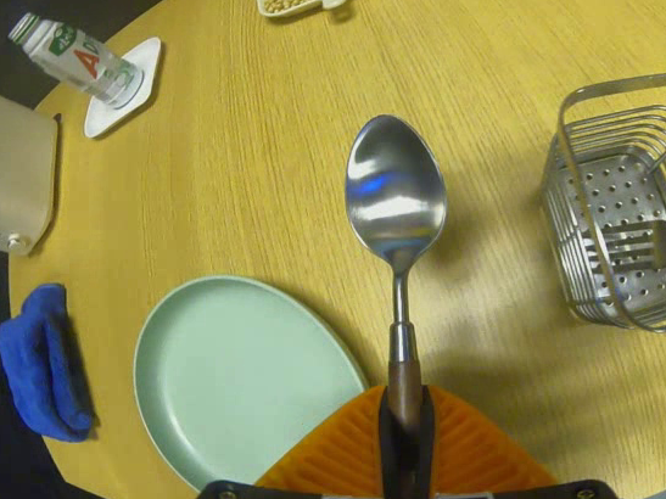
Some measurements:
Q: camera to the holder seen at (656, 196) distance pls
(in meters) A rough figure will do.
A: 0.17 m.
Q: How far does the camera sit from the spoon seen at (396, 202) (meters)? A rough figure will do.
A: 0.14 m.
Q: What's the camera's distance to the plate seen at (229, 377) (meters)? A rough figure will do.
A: 0.26 m.
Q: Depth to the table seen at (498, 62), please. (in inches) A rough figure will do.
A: 9 in.
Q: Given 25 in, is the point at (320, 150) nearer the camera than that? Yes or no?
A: Yes.
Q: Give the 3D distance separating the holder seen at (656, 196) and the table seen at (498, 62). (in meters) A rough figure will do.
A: 0.16 m.
